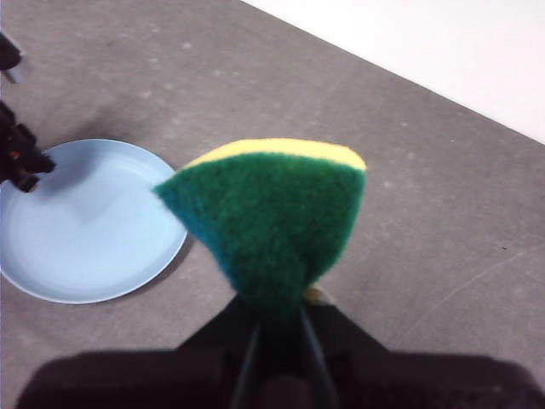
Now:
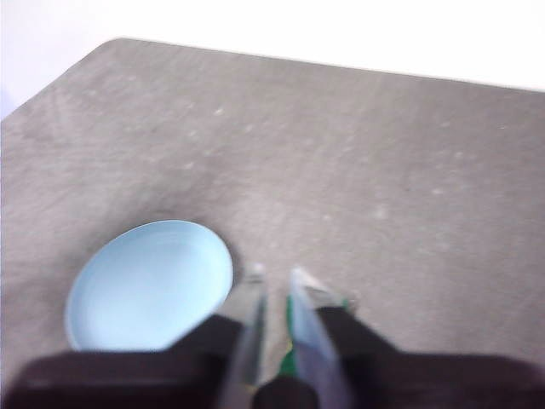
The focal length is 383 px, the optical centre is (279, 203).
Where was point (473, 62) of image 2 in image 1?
[440, 73]
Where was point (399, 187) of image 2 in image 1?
hidden
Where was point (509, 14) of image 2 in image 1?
[486, 38]
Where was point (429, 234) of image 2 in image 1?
[375, 222]
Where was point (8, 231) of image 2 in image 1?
out of view
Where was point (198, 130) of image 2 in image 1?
[161, 59]
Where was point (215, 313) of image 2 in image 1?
on the gripper
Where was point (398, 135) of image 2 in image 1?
[362, 123]
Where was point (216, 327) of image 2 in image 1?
on the gripper
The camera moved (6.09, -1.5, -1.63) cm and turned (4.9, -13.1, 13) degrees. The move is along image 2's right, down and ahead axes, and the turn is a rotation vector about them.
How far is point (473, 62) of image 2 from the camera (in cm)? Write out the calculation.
Same point in image 1: (440, 73)
Lens distortion: small
Corrected for the turn = (440, 73) rotated by (-4.9, 13.1, -13) degrees = (513, 49)
Disparity in x = 513 - 473 = 40 px
Pixels from centre = 513 - 279 = 234 px
Depth = (focal length * move right - pixels from centre * move ahead) / disparity = (383 * 6.09 - 234 * (-1.63)) / 40 = (2332.47 - (-381.42)) / 40 = 2713.89 / 40 = 67.8 cm
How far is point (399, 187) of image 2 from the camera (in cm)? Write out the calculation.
Same point in image 1: hidden, so can't triangulate
Depth by eye ~ 55.8 cm
